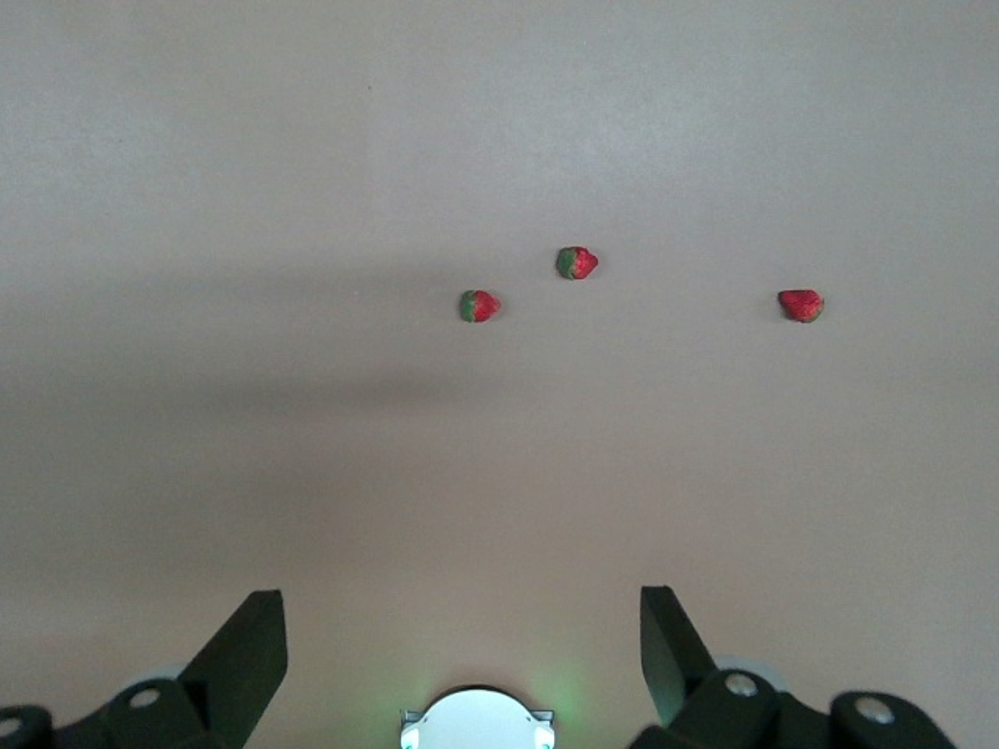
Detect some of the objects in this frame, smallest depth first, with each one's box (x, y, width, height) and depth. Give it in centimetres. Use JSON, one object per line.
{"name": "red strawberry", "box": [556, 247, 43, 32], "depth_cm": 56.5}
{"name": "red strawberry", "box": [459, 290, 42, 33], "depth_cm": 57.0}
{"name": "red strawberry", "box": [777, 289, 47, 34], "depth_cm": 58.0}

